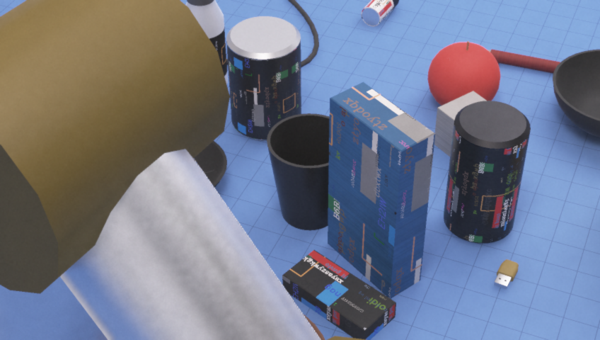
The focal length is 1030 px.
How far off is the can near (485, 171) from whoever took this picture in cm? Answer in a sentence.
The camera sees the can near (485, 171) at a depth of 89.8 centimetres.
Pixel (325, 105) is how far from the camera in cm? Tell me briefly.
Pixel (325, 105) sits 112.1 centimetres from the camera.
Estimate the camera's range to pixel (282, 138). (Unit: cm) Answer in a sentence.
The estimated depth of pixel (282, 138) from the camera is 96.6 centimetres.
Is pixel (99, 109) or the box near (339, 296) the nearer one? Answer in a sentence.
Comparing how far pixel (99, 109) and the box near (339, 296) are from the camera, the nearer is pixel (99, 109).
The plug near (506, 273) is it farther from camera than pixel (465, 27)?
No.
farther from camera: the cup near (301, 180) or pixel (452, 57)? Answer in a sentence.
Of the cup near (301, 180) and pixel (452, 57), the one sitting further away is pixel (452, 57).
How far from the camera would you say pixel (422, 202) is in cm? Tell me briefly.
Looking through the camera, pixel (422, 202) is about 85.7 centimetres away.
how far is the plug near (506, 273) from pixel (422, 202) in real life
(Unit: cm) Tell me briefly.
From pixel (422, 202) to the plug near (506, 273) it is 12.3 centimetres.
